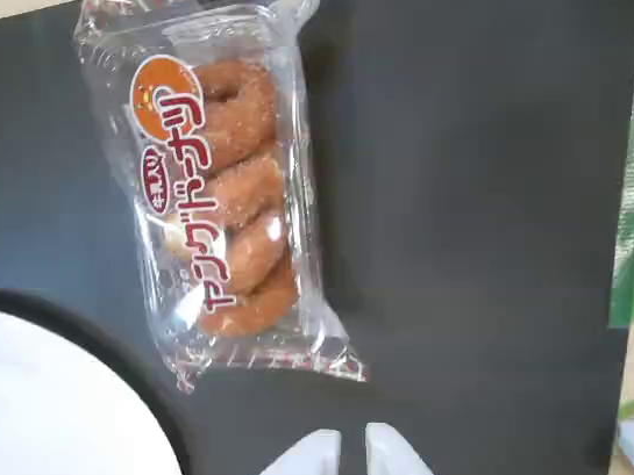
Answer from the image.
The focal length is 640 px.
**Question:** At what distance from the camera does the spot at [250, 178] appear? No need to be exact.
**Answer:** Its depth is about 7 inches.

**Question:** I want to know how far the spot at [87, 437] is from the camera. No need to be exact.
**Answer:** It's roughly 10 inches from the lens.

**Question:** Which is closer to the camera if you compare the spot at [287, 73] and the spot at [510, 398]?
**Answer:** I'd say the spot at [287, 73].

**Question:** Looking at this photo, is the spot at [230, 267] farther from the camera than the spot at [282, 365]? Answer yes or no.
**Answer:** no

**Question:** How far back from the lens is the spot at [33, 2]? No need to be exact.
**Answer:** The spot at [33, 2] sits about 8 inches away.

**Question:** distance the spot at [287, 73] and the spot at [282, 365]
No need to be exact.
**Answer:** ~4 inches

